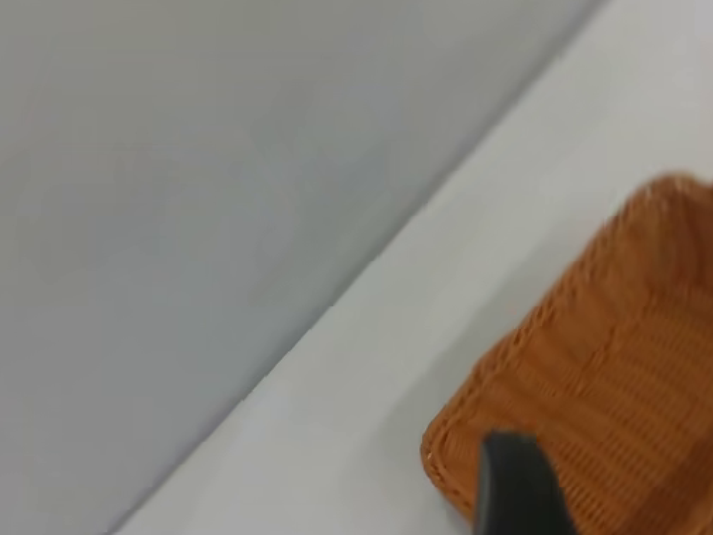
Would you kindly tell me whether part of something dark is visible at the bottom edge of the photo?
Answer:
Yes, a blurry dark shape is visible at the bottom edge.
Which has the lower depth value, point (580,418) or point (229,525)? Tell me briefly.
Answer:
Point (580,418), by the look of it.
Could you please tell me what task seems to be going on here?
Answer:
The gripper seems to be reaching over a container, perhaps to put something in or take something out, though the photo doesn't make it certain.
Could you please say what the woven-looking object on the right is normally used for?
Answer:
It is normally used for holding or carrying things such as fruit, bread or small household items.
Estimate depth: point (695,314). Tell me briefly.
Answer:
Roughly 589 mm from the viewpoint.
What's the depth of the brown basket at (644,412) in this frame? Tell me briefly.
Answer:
567 mm, roughly.
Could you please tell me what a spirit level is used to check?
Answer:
A spirit level is used to check whether a surface is perfectly horizontal or vertical.
